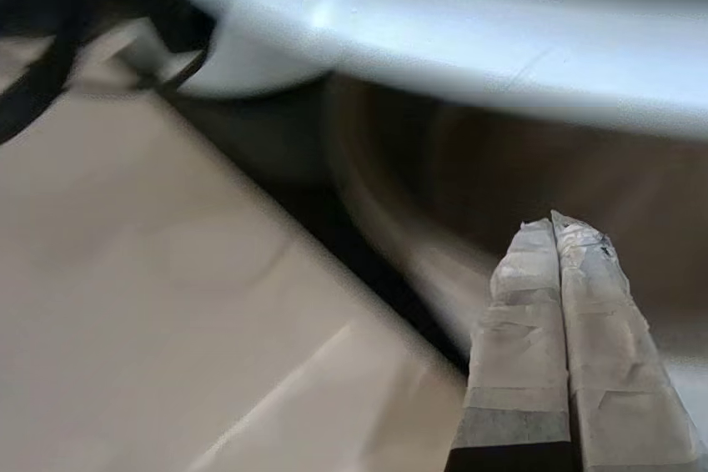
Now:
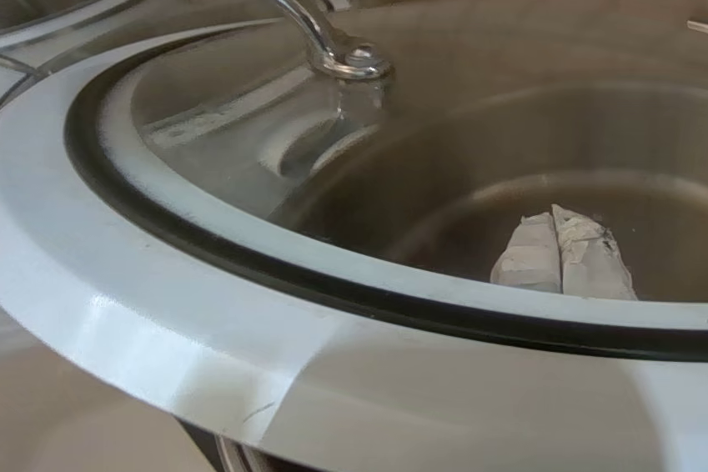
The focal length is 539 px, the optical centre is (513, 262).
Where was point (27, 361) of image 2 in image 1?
[159, 186]
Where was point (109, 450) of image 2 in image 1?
[247, 252]
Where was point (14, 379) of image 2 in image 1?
[152, 200]
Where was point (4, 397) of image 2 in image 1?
[147, 215]
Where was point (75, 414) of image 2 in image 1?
[210, 226]
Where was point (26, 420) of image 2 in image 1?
[170, 232]
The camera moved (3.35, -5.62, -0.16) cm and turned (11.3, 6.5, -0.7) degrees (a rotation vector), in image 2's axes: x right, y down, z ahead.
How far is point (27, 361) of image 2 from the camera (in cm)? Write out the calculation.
Match in image 1: (159, 186)
Lens distortion: too large to triangulate
Estimated depth ≈ 38.9 cm
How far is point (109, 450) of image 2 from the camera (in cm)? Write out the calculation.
Match in image 1: (247, 252)
Lens distortion: small
With the camera's turn undone = (247, 252) rotated by (-11.3, -6.5, 0.7) degrees = (160, 358)
Disparity in y = 358 - 450 = -92 px
Pixels from centre = 358 - 262 = 96 px
Depth = (focal length · move down - pixels from centre · move ahead) / disparity = (539 · (-5.62) - 96 · (-0.16)) / (-92) = (-3029.18 - (-15.36)) / (-92) = -3013.82 / (-92) = 32.8 cm
